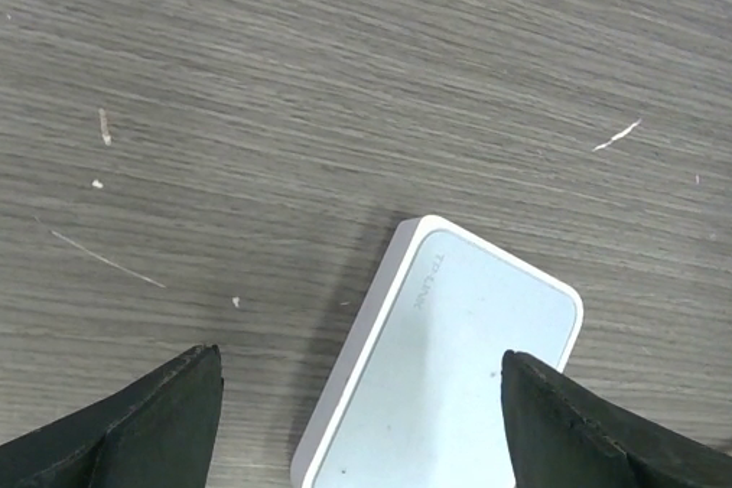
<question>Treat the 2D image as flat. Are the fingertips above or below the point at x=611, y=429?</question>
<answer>above</answer>
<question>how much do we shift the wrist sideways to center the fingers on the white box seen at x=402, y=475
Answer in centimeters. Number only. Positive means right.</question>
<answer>+1.3</answer>
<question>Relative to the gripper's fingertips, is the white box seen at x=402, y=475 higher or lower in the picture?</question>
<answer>lower</answer>
